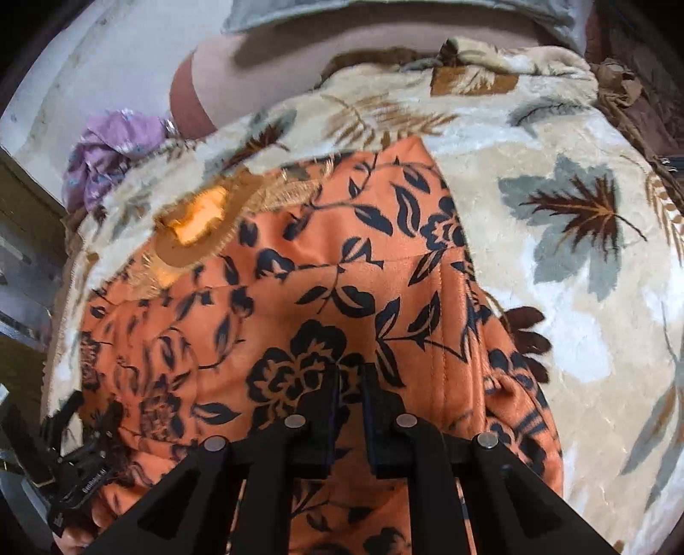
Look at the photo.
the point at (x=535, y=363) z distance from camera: 11.8 cm
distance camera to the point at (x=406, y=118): 22.4 cm
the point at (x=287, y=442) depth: 6.9 cm
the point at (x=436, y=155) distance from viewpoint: 18.7 cm
